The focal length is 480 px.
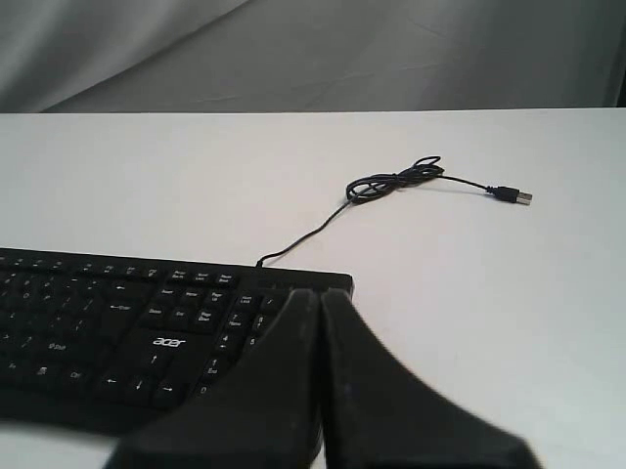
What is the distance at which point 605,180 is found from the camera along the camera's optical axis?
47.5cm

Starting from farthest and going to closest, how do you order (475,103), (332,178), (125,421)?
(475,103) > (332,178) > (125,421)

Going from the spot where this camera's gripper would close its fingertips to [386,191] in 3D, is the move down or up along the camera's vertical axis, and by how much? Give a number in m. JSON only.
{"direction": "up", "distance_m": 0.057}

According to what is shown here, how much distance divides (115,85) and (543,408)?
1.17 metres

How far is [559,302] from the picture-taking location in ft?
1.14

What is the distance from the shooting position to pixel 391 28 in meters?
1.02

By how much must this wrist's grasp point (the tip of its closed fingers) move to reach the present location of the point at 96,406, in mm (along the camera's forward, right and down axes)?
(167, -129, 80)

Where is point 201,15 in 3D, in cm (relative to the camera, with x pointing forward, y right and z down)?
(105.9, -24.2, -43.5)

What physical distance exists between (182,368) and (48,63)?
110.9cm

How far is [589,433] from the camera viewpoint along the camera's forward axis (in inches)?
10.36

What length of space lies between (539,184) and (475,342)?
228 millimetres

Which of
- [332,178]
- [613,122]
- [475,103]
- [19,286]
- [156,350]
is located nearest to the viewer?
[156,350]

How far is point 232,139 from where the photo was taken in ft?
2.09

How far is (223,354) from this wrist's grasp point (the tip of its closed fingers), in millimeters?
211

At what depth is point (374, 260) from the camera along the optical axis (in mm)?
402

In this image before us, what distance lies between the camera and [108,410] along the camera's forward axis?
0.936 ft

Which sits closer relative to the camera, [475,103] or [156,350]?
[156,350]

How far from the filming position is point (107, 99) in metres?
1.21

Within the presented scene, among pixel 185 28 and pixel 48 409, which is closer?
pixel 48 409

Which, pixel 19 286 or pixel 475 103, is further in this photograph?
pixel 475 103

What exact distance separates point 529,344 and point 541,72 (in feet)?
2.85

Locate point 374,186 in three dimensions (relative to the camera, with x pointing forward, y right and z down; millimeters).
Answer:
(490, 63, -29)

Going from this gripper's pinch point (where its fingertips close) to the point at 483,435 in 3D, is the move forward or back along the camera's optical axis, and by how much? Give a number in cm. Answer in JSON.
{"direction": "back", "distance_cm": 6.3}

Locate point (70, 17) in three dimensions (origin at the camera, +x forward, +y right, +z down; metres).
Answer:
(1.086, -0.538, -0.441)

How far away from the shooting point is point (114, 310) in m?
0.35

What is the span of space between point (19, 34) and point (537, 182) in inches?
45.71

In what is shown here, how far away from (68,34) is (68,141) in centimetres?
57.7
